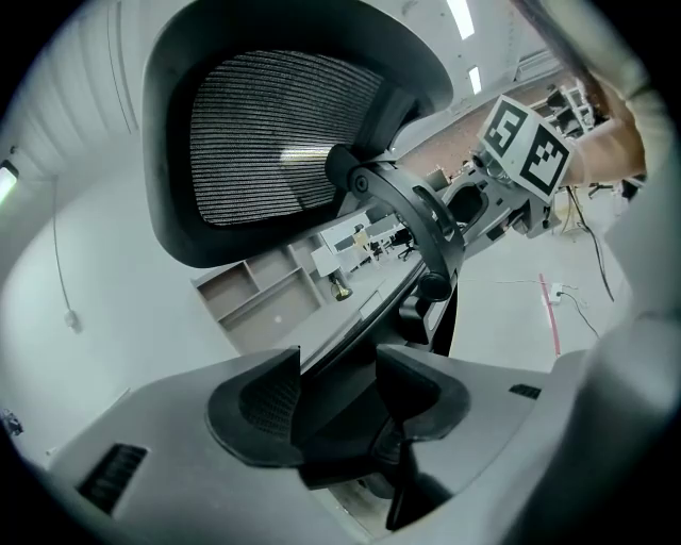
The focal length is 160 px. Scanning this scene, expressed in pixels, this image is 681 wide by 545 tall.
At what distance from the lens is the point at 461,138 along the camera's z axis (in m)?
3.151

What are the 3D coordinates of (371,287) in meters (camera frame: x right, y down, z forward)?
(0.198, 0.116, 1.031)

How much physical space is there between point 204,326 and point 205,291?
0.657 feet

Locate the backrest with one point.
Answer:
(281, 132)

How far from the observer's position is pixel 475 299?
1.293 m

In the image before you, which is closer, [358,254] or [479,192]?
[479,192]

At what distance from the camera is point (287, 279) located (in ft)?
3.507

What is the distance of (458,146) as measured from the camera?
3326 millimetres

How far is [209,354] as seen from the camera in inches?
28.09

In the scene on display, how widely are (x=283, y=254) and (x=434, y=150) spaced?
5.604 metres

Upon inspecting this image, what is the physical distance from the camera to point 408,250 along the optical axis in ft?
11.668

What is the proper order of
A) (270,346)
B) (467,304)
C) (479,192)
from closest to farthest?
(479,192) → (270,346) → (467,304)

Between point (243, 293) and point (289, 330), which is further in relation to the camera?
point (289, 330)

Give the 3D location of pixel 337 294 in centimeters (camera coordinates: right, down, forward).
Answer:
(-2.7, 17.2, 112.9)

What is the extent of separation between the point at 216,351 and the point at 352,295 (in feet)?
3.025

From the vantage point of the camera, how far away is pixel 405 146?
4179mm

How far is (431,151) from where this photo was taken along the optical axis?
155.35 inches

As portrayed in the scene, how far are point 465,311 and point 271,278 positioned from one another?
1662 mm
